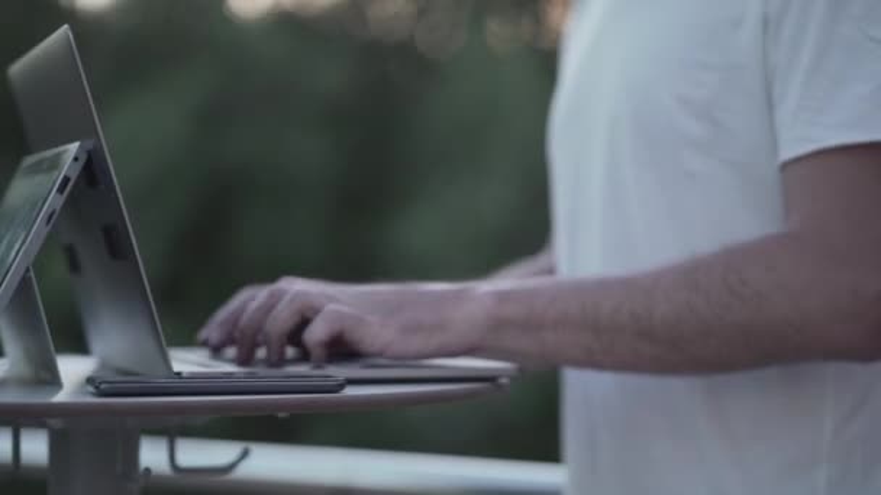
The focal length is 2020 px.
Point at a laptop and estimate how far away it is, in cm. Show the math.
Pixel: (116, 243)
Endpoints: (7, 74), (499, 378)
Size in pixels = √((499 - 7)² + (378 - 74)²) = 578 px
Actual size ≈ 33.0 cm
Depth = focal length · actual size / size in pixels = 2020 · 33.0 / 578 = 115.3 cm
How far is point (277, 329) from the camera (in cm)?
116.0
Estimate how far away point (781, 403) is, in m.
1.251
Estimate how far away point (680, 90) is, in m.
1.296
